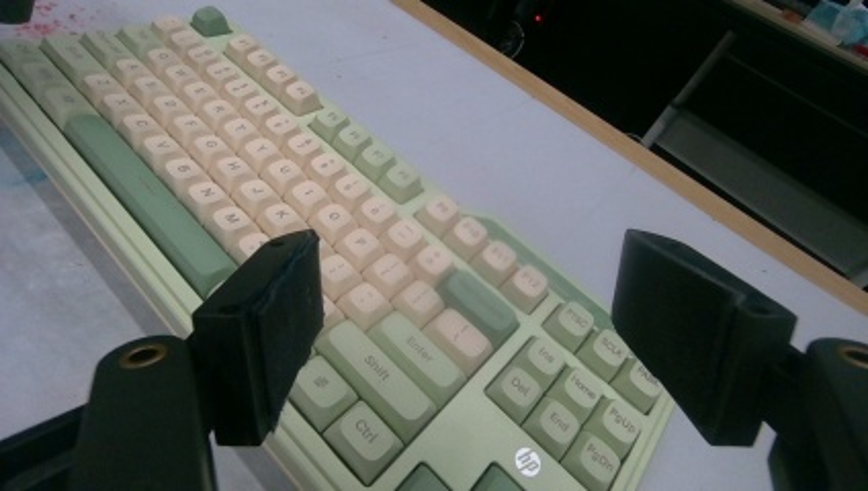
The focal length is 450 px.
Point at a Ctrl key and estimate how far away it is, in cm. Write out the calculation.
Location: (363, 440)
Edges: (342, 418), (385, 465)
Size in pixels = √((385 - 342)² + (465 - 418)²) = 64 px
True size ≈ 2.1 cm
Depth = focal length · true size / size in pixels = 450 · 2.1 / 64 = 14.8 cm
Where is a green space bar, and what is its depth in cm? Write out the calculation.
Location: (183, 240)
Edges: (130, 214), (162, 186)
Size in pixels = √((162 - 130)² + (214 - 186)²) = 43 px
True size ≈ 1.8 cm
Depth = focal length · true size / size in pixels = 450 · 1.8 / 43 = 18.8 cm
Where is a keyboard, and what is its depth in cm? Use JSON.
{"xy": [473, 385], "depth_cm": 17.9}
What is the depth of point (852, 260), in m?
1.376
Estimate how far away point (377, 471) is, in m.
0.149
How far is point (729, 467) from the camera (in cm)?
22.1
